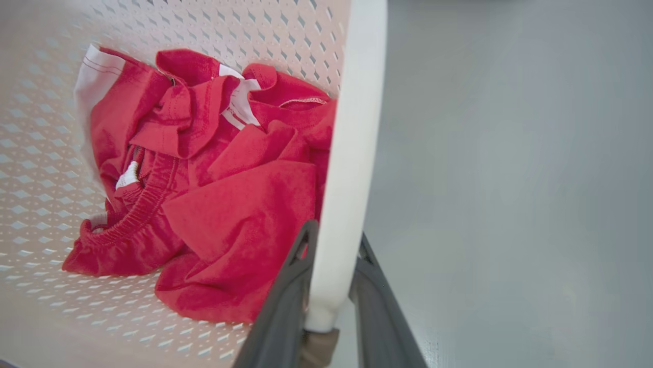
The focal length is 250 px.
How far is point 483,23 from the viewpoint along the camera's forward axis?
18.9 cm

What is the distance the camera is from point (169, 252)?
20.3 centimetres

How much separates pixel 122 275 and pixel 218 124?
0.141m

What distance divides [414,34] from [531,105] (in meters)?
0.105

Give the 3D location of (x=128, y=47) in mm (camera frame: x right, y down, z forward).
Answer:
(-154, -125, 194)

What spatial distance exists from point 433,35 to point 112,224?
29.5cm

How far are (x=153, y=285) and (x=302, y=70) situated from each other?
0.196 meters

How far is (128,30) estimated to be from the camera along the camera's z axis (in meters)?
0.182

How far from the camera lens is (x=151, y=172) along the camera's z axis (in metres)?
0.187

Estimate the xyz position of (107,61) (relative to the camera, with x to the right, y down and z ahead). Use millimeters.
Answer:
(-172, -115, 196)

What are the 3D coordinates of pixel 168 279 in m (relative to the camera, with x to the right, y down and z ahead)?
(-0.117, 0.054, 0.190)

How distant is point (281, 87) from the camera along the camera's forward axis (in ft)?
0.576

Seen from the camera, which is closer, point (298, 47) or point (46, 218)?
point (298, 47)

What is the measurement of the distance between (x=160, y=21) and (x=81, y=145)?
127 mm

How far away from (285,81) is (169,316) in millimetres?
181

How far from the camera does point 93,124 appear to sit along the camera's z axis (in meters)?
0.208

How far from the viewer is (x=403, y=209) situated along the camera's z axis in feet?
0.589

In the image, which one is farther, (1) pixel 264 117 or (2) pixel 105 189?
(2) pixel 105 189

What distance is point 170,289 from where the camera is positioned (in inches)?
7.04

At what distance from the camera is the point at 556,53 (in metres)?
0.194
